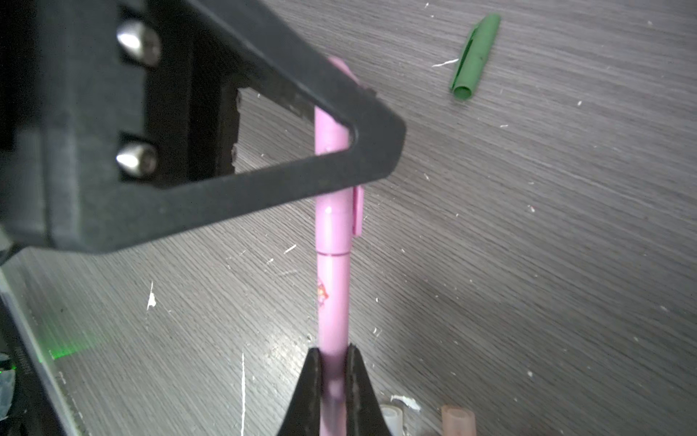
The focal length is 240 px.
the cap seen at (334,226) distance from lens:
3 inches
proximity winner the pen seen at (334,302) vs the surface at (462,366):
the pen seen at (334,302)
the surface at (215,387) vs the surface at (484,335) closest:
the surface at (484,335)
the pen seen at (334,302) distance from the cap seen at (334,226):
1 inch
point-to-point distance the surface at (622,120)–the surface at (277,166):
8 inches
depth at the surface at (622,120):
6 inches
the surface at (277,166) or the surface at (622,93) farther away:
the surface at (622,93)
